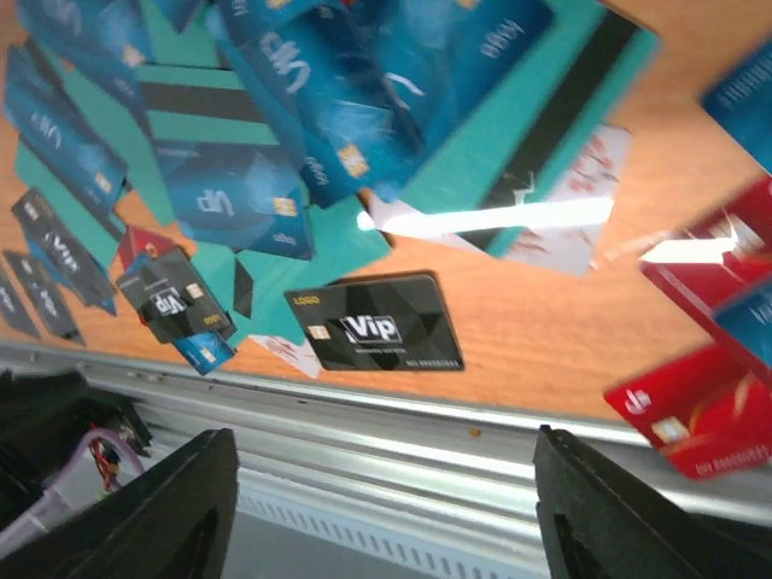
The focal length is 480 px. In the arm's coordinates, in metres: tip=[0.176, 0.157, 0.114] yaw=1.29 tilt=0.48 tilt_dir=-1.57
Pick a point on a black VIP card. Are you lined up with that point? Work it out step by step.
Black VIP card: pixel (384, 325)
Spot straight below the gripper: (516, 236)
Offset right in the picture ≈ -0.055 m
Offset up in the picture ≈ -0.059 m
Picture right, in the arm's axes = (cos(yaw), sin(yaw)) = (cos(1.29), sin(1.29)) = (0.277, 0.961)
Picture up, in the arm's axes = (-sin(yaw), cos(yaw)) = (-0.961, 0.277)
Move = offset right × picture right + offset up × picture up = -0.055 × (0.277, 0.961) + (-0.059) × (-0.961, 0.277) = (0.041, -0.069) m
Goal = tip + move = (0.176, 0.157) + (0.041, -0.069) = (0.217, 0.088) m
Length of the move = √(0.041² + (-0.069)²) = 0.080 m
Lined up (within 0.02 m)? 0.080 ≥ 0.02, so no
